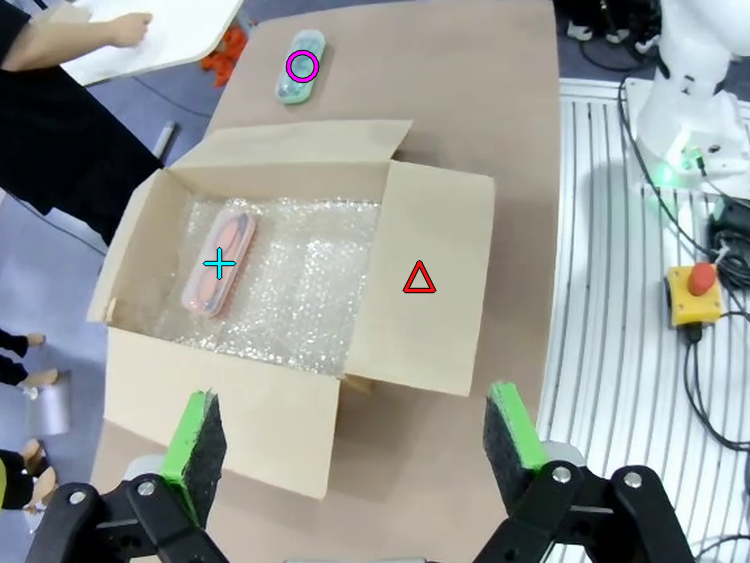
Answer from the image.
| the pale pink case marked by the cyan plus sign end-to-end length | 16cm. |
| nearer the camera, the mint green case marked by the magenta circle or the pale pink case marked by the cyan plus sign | The pale pink case. |
